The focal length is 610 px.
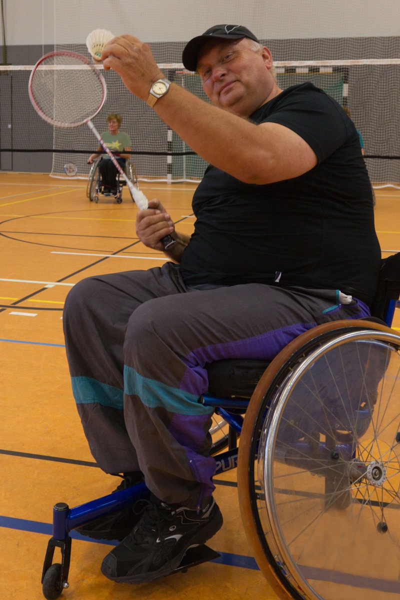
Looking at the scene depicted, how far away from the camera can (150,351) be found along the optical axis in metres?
1.22

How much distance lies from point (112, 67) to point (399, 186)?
10846 millimetres

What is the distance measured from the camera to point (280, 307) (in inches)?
51.9

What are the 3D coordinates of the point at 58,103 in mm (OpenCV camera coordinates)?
(-891, -1241, 3816)

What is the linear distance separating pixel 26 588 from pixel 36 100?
8.33 ft

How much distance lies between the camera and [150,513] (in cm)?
143

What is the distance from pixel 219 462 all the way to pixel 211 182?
2.42 feet

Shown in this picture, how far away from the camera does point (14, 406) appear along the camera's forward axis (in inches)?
90.0

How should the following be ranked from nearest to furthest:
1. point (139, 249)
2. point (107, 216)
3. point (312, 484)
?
1. point (312, 484)
2. point (139, 249)
3. point (107, 216)

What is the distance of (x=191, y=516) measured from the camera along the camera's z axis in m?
1.41

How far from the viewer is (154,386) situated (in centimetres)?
122

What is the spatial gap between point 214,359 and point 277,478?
269 millimetres

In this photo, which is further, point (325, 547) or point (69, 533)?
point (69, 533)

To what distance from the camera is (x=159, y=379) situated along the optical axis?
1.22 meters

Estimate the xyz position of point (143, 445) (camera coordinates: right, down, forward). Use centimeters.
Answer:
(-12, 30, 126)

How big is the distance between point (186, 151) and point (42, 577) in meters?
11.0

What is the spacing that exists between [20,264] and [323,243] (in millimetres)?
3621

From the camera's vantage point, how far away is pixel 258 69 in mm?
1627

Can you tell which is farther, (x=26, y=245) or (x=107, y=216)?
(x=107, y=216)

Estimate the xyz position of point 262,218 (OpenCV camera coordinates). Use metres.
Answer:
(0.15, -0.20, 1.45)

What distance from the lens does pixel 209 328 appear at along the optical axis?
1240 mm

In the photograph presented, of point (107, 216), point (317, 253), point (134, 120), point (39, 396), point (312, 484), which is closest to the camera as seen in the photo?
point (312, 484)

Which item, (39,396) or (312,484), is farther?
(39,396)
